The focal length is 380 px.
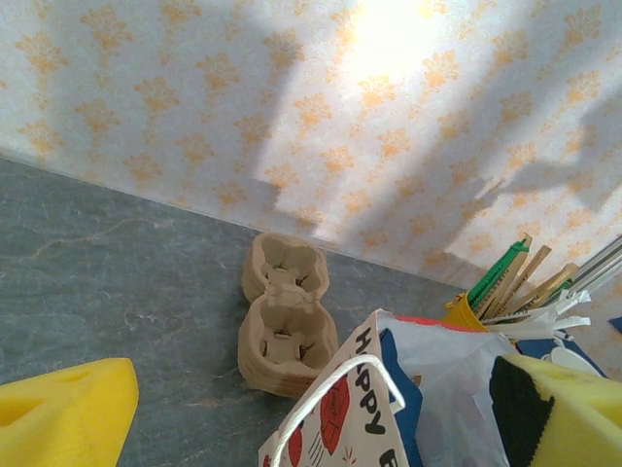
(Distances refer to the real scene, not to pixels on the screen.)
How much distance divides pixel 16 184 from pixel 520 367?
2.095 ft

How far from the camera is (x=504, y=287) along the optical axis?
580 mm

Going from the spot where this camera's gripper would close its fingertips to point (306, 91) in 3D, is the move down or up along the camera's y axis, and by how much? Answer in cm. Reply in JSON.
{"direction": "up", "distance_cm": 23.9}

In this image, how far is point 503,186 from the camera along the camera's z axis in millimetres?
680

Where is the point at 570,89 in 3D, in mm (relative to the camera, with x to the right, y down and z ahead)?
(397, -218, 568)

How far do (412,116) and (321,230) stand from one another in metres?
0.257

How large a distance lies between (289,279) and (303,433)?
10.21 inches

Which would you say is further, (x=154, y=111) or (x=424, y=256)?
(x=424, y=256)

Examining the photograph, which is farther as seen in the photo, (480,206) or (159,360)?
(480,206)

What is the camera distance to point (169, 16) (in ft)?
1.550

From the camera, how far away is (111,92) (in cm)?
52.8

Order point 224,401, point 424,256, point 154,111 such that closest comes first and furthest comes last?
point 224,401 < point 154,111 < point 424,256

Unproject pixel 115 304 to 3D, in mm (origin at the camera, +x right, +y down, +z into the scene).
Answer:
(-231, 84, 459)

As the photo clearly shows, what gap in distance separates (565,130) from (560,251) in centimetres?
30.1

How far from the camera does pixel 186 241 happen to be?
1.900 ft

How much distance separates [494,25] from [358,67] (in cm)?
18.6

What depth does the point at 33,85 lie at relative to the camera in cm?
51.3

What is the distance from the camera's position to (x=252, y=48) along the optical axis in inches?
19.81

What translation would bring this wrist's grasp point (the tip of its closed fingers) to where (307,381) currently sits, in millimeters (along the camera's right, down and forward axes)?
(0, 121, 310)

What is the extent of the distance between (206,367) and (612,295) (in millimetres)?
830

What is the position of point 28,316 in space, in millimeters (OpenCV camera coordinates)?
(-299, 89, 408)

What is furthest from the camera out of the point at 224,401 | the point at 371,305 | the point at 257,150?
the point at 371,305

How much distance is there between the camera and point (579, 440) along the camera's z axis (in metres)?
0.063

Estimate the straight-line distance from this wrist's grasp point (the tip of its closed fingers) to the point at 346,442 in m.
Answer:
0.172

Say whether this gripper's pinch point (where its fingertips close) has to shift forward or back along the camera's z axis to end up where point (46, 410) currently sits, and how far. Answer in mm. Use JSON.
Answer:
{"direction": "back", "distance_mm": 26}

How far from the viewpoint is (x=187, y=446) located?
383 millimetres
